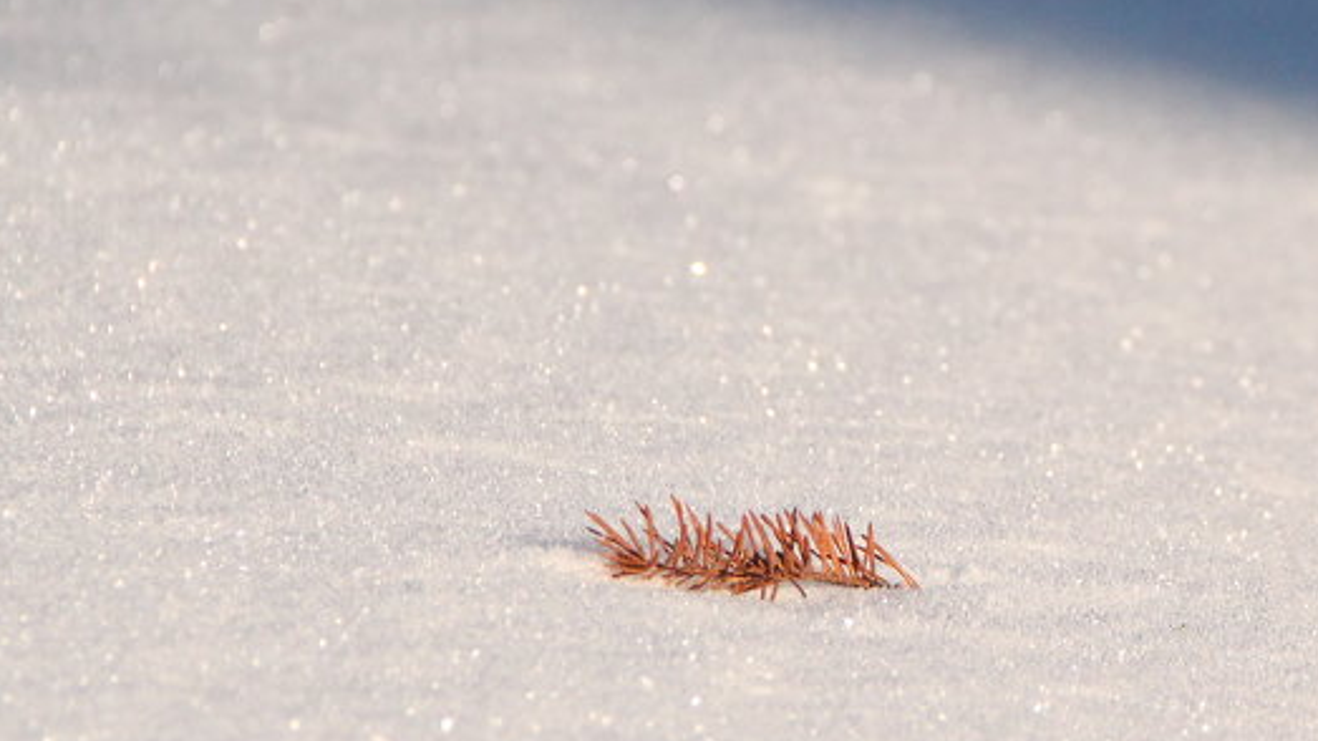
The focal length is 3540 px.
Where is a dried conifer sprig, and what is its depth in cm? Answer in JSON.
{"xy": [747, 550], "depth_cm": 71.7}
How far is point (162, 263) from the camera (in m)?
0.812
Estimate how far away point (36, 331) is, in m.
0.769
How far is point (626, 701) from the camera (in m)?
0.665
